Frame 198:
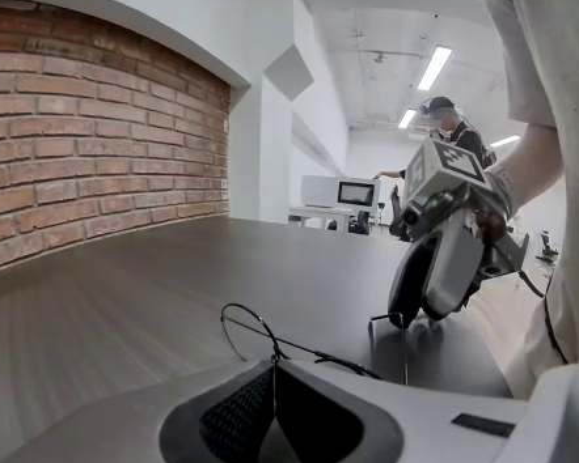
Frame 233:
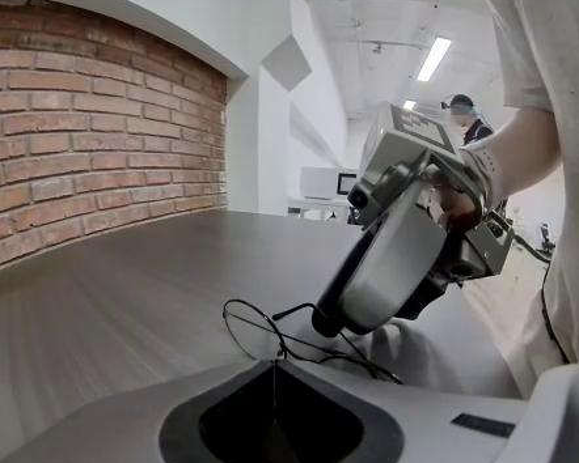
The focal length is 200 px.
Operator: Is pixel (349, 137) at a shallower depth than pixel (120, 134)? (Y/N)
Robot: N
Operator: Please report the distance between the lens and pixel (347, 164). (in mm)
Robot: 4371 mm
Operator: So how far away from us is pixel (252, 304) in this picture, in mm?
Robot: 180 mm
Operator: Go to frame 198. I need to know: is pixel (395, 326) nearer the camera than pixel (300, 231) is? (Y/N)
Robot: Y
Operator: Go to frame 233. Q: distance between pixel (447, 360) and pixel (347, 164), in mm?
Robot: 4718 mm
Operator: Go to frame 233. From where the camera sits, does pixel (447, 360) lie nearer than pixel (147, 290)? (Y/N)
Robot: Y
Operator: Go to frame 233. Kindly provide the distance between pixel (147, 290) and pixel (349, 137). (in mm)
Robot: 4890 mm
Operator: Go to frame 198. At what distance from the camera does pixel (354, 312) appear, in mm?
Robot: 192 mm
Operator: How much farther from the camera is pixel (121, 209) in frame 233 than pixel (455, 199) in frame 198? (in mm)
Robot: 351 mm
